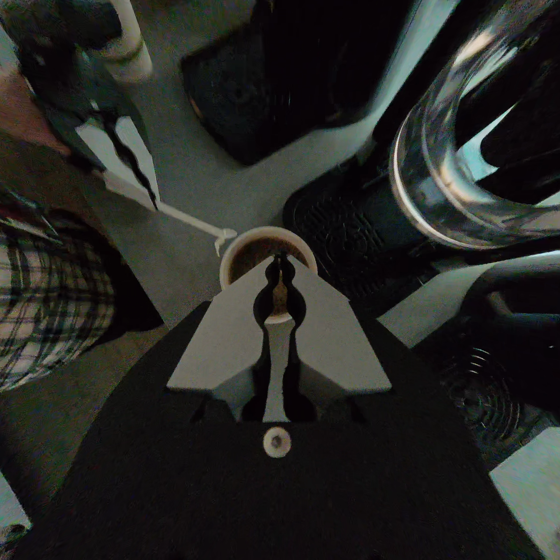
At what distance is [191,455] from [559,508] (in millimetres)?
560

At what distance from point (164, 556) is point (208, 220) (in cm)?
32.8

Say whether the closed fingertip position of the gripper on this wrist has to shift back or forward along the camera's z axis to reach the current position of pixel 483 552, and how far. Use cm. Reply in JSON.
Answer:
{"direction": "back", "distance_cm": 11.5}

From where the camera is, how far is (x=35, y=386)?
1.116 meters

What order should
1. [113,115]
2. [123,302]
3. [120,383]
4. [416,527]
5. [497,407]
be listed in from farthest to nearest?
[123,302] > [497,407] > [113,115] > [120,383] > [416,527]

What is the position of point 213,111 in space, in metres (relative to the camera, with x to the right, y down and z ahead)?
(-0.092, -0.233, 0.325)

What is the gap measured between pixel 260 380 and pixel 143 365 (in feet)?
0.115

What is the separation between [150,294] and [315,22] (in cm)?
44.7

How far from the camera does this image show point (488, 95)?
0.093 m

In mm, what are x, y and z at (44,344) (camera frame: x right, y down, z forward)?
(-359, 97, 358)

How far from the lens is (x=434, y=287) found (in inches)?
13.31

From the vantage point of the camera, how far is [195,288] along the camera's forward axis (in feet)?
1.043

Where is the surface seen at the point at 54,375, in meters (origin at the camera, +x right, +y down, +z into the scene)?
(-1.077, 0.458, 1.123)

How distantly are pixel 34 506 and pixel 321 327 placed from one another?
5.963 feet

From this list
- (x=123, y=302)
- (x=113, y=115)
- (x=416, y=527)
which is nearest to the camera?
(x=416, y=527)

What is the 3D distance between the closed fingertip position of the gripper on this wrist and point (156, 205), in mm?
236

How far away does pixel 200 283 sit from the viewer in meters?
0.319

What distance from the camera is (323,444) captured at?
1.94 inches

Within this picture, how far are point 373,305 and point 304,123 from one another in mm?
272

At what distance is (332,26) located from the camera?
30.4cm

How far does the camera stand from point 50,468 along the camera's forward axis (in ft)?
3.578

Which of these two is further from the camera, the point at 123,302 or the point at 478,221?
the point at 123,302

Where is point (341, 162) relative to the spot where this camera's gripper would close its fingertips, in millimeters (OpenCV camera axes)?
(92, -160, 197)

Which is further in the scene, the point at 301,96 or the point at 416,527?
the point at 301,96

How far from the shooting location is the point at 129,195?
0.924 ft

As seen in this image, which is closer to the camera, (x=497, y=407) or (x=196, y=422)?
(x=196, y=422)

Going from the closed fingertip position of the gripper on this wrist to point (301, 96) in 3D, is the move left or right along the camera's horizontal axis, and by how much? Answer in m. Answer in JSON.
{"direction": "right", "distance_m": 0.030}
